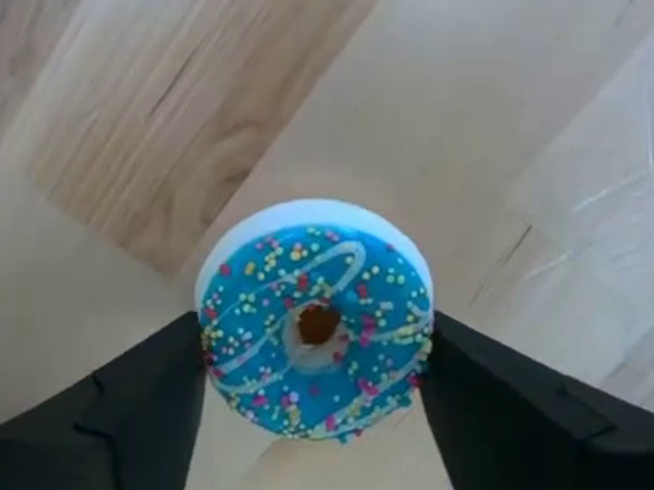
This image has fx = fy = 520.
I'm curious how wide the small blue sprinkled donut is. In inches, please. Reply in plain English.
Answer:
About 1.6 in.
